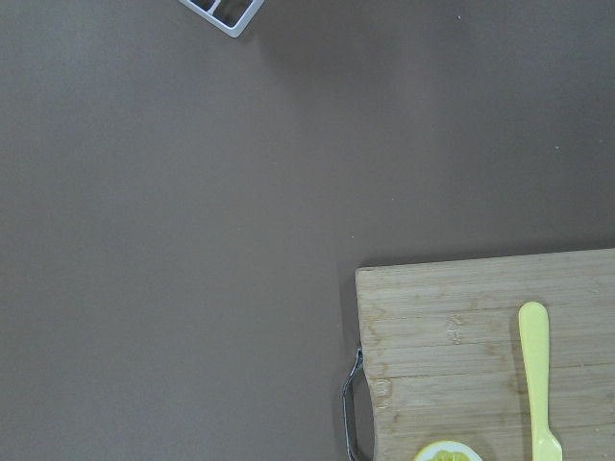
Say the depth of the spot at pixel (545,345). around 336 mm
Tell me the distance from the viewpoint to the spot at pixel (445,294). around 347 mm
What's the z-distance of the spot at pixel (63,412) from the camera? around 369 mm
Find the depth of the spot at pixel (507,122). around 368 mm
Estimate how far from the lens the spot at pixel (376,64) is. around 375 mm
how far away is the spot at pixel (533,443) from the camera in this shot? around 333 mm
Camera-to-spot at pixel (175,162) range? around 378 mm
